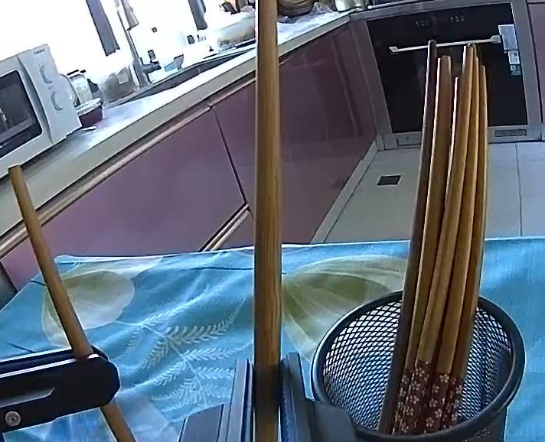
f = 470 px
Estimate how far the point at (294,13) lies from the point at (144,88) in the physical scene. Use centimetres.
140
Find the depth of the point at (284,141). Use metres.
1.62
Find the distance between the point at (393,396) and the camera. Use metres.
0.21
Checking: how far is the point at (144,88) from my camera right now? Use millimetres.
1591
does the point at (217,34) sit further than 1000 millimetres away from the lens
yes
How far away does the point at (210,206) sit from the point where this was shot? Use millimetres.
1218
